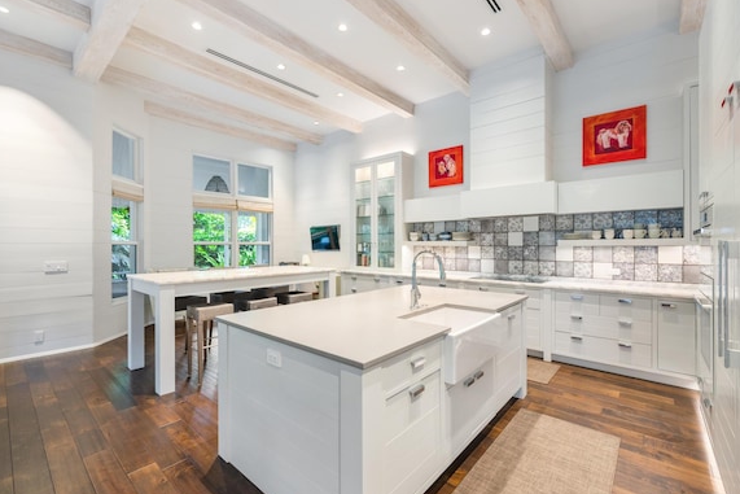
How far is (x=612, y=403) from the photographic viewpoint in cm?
257

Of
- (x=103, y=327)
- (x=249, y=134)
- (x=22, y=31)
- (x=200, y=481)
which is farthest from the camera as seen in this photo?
(x=249, y=134)

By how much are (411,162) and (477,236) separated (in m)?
1.53

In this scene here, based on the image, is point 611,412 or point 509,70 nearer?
point 611,412

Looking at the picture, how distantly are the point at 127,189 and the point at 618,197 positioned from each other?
5.74m

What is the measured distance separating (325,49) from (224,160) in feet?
10.3

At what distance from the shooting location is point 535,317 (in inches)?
138

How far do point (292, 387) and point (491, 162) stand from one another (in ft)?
11.7

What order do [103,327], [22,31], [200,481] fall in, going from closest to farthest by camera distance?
1. [200,481]
2. [22,31]
3. [103,327]

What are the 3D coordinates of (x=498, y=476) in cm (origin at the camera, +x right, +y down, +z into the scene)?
(66, 118, 176)

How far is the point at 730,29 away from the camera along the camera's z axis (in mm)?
1604

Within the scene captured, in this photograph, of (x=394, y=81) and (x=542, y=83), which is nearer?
(x=542, y=83)

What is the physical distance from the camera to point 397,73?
4167 millimetres

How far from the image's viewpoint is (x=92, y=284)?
3.85m

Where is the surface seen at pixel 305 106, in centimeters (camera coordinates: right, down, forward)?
(-95, -203, 491)

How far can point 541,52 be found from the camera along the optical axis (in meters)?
3.68

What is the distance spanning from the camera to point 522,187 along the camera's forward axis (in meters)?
3.78

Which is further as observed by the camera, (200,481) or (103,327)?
(103,327)

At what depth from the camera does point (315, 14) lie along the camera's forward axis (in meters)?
3.05

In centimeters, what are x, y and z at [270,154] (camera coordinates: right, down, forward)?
(-193, -177, 648)

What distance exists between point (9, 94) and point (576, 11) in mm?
5498

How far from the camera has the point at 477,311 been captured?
2.27m

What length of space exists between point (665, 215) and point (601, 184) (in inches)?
24.4
